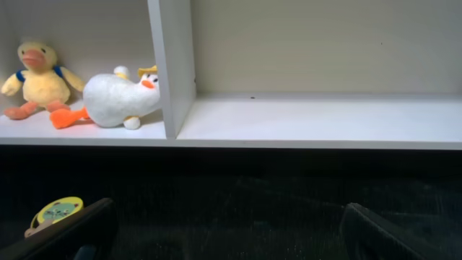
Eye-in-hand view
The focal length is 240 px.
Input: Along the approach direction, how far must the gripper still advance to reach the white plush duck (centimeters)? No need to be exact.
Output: ~23 cm
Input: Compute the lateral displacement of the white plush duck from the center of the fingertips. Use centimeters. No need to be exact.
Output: Left by 16 cm
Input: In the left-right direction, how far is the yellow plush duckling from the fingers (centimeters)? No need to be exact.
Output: Left by 31 cm
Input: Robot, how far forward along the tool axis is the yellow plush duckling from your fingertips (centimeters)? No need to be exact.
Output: ~30 cm
